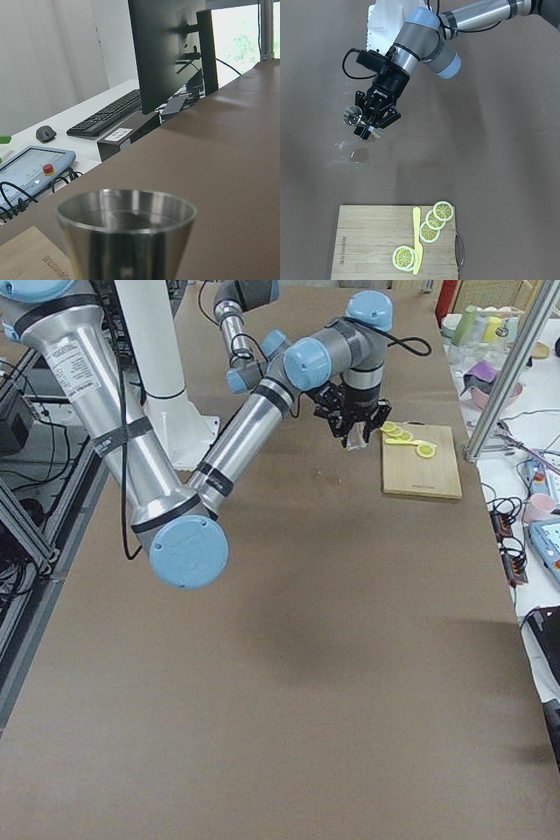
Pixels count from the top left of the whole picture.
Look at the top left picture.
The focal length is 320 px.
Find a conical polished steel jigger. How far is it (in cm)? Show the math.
Position in the image: (125, 247)
Endpoints: (68, 249), (184, 249)
Span in pixels = 184 − 68 = 116 px
True span ≈ 3.7 cm
Depth = focal length × true span / span in pixels = 320 × 3.7 / 116 = 10.2 cm
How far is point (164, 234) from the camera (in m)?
0.10
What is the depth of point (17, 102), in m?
2.64
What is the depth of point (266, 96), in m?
0.84
